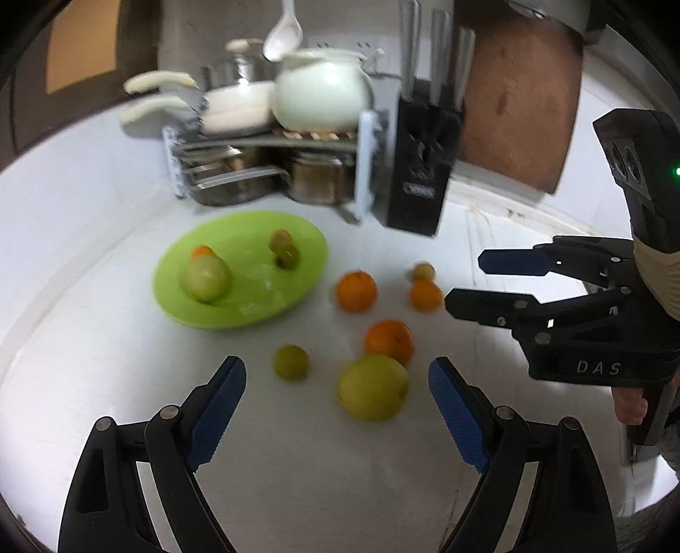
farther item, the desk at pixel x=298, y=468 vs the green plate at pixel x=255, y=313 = green plate
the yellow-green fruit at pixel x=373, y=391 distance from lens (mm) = 161
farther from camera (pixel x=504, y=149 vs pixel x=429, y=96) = pixel x=504, y=149
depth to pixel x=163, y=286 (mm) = 258
